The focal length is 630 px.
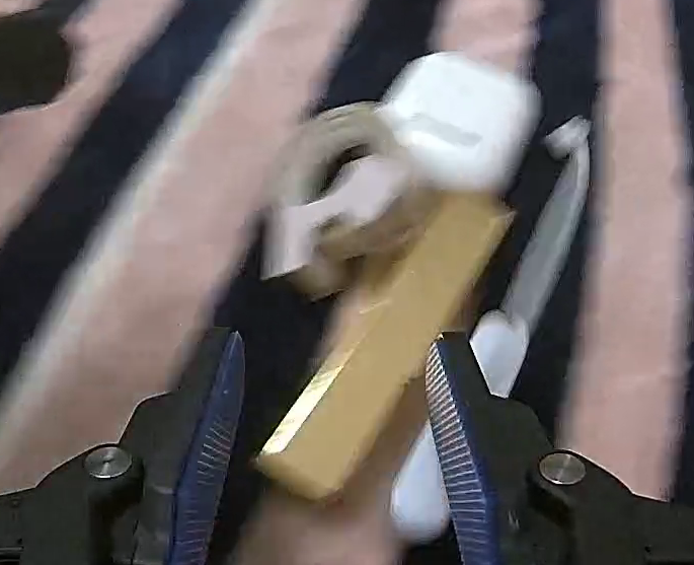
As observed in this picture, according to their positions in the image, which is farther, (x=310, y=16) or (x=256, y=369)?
(x=310, y=16)

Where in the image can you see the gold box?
(391,341)

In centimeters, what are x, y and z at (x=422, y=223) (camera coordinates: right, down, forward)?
(2.0, -1.5, 16.0)

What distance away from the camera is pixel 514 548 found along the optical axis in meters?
0.071

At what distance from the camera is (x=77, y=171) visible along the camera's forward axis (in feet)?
0.603

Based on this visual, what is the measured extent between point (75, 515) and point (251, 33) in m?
0.191

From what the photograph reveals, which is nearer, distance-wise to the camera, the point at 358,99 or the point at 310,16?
the point at 358,99

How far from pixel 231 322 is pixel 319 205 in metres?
0.038

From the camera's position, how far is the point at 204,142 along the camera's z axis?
19.0cm

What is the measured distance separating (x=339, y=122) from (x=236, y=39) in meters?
0.073

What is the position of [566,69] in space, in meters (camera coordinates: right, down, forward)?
(0.081, -0.075, 0.208)

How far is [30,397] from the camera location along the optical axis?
148 mm

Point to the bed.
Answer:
(83, 127)

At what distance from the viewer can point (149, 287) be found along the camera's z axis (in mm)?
165

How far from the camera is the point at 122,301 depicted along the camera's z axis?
0.163 m

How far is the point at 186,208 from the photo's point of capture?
178mm

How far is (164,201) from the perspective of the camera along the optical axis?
17.9 cm

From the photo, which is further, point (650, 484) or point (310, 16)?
point (310, 16)

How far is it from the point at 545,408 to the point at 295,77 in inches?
5.25
